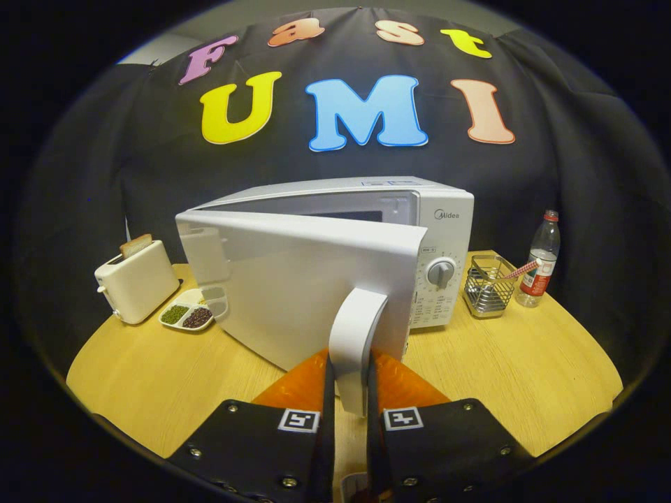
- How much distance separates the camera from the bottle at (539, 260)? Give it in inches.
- 9.5 in
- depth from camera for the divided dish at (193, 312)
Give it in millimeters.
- 430 mm
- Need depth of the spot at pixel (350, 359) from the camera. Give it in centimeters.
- 11.1 cm
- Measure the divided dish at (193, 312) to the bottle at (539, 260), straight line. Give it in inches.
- 26.5 in
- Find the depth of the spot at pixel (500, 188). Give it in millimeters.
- 521 mm
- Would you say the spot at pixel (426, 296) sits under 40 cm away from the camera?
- yes
